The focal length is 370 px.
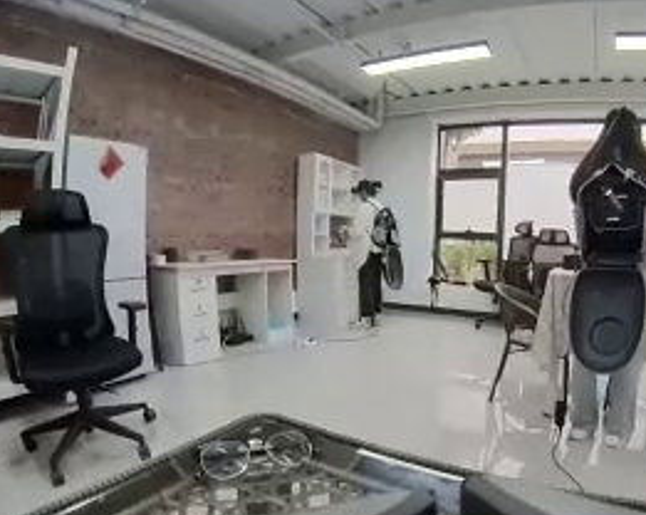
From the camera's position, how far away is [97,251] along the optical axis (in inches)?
66.38

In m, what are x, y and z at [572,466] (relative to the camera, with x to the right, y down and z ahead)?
(0.924, 0.805, 1.070)

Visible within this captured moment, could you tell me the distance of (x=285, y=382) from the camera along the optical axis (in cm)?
219.4

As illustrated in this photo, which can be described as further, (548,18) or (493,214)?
(493,214)

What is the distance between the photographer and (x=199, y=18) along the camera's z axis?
2822 mm

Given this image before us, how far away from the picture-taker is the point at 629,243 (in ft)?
3.369

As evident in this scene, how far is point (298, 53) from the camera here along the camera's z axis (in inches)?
121.92

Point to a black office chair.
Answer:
[75,330]

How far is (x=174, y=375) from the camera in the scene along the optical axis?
2.317 m

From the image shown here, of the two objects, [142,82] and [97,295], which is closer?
[97,295]

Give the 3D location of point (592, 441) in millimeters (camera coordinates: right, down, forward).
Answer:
(1129, 795, 1198)

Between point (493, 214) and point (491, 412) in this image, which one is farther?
point (493, 214)

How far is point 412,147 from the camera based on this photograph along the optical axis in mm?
4227

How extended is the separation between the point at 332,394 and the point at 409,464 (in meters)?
1.752

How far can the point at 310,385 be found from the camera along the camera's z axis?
7.049 feet

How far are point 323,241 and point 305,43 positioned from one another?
70.26 inches

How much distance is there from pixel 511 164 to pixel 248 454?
4.134 metres

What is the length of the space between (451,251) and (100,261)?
11.398ft
